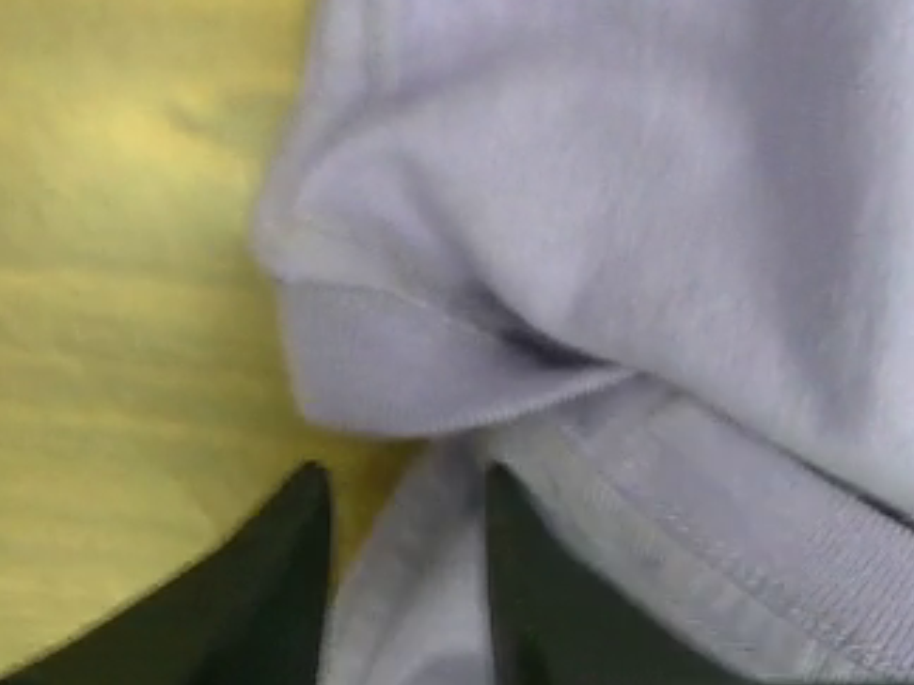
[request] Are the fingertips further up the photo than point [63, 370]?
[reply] no
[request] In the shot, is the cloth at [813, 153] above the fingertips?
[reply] yes
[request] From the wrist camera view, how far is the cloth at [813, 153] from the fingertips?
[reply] 6.8 centimeters
